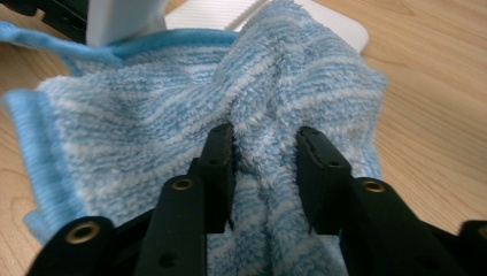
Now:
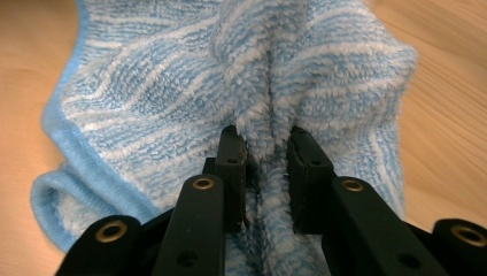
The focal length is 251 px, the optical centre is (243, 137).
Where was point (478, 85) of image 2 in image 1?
[437, 99]
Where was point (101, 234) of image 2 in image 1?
on the gripper
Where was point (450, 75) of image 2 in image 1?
[409, 92]
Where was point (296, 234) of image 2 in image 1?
moved
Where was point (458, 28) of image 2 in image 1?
[414, 43]
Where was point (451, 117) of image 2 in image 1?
[413, 136]
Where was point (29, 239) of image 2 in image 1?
out of view
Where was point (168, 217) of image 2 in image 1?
on the gripper
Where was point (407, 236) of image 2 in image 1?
on the gripper
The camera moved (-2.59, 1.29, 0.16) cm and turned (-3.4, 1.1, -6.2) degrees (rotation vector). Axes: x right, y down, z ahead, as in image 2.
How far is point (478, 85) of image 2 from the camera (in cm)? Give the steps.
Same point in image 1: (437, 99)
Lens distortion: small
Corrected for the turn = (437, 99) rotated by (3.4, -1.1, 6.2) degrees = (435, 105)
Shift in x = 435 - 478 = -43 px
Pixels from centre = 435 - 243 = 192 px
Depth = (focal length * move right - pixels from centre * move ahead) / shift = (251 * (-2.59) - 192 * 0.16) / (-43) = (-650.09 - 30.72) / (-43) = -680.81 / (-43) = 15.8 cm
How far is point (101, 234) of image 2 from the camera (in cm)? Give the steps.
Same point in image 1: it moves with the camera, so can't triangulate
Estimated depth ≈ 5.8 cm
